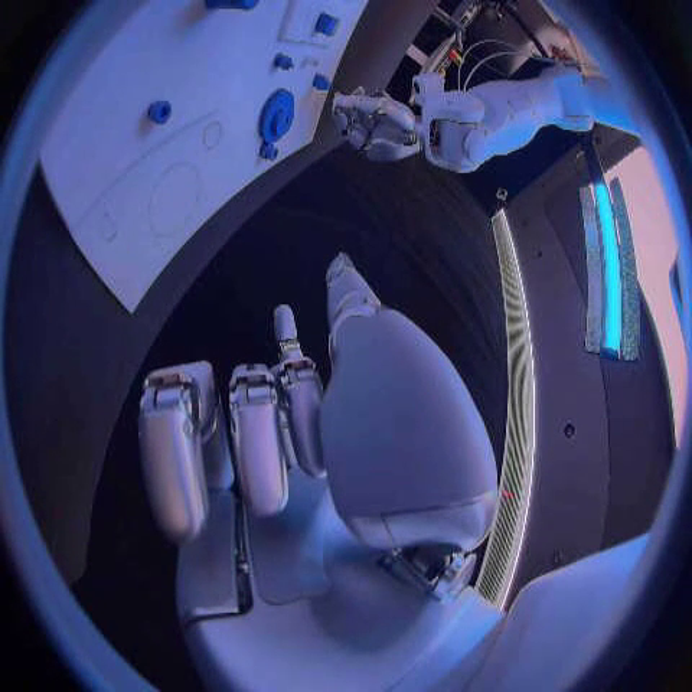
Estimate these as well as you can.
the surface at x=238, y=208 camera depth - 26 centimetres
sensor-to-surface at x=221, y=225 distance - 25 centimetres
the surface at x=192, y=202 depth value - 15 centimetres
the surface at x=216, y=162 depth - 15 centimetres
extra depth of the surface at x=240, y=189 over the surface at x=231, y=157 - 6 centimetres
